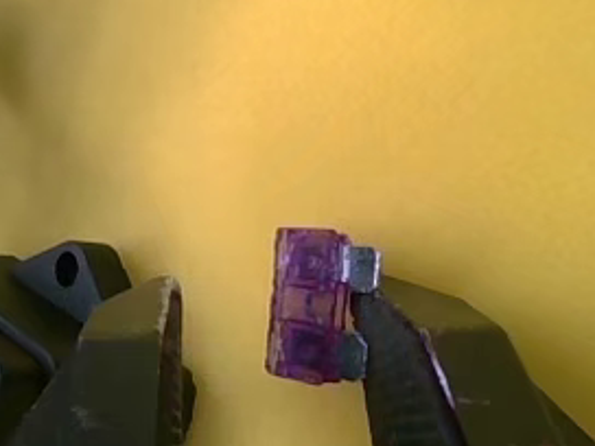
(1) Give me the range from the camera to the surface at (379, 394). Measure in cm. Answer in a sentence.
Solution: From the viewpoint of this photo, the surface at (379, 394) is 9.3 cm away.
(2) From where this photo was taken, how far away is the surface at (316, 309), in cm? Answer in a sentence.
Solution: The camera sees the surface at (316, 309) at a depth of 10.0 cm.
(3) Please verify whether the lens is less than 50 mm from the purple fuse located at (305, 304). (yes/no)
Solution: No
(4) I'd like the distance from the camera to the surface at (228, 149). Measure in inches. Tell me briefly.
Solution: The surface at (228, 149) is at a depth of 4.9 in.
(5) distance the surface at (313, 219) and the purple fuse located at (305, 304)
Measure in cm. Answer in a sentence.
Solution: In the real scene, the surface at (313, 219) and the purple fuse located at (305, 304) are separated by 1.7 cm, point to point.
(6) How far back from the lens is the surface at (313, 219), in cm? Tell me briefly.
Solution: The surface at (313, 219) sits 11.4 cm from the camera.
